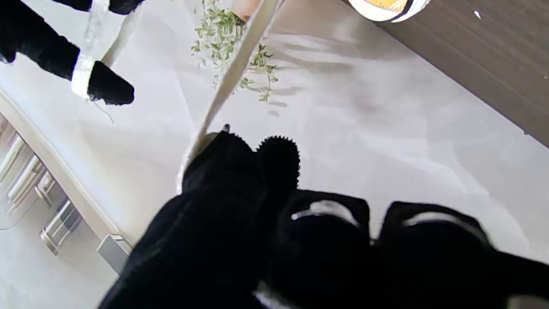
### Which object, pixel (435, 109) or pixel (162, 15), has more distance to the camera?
pixel (162, 15)

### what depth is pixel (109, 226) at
68.0 cm

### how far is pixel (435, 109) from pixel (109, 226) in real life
60.2 cm

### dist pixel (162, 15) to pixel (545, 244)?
66.7 cm

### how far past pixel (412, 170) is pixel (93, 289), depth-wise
23.2 cm

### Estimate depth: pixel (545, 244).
40.9 cm

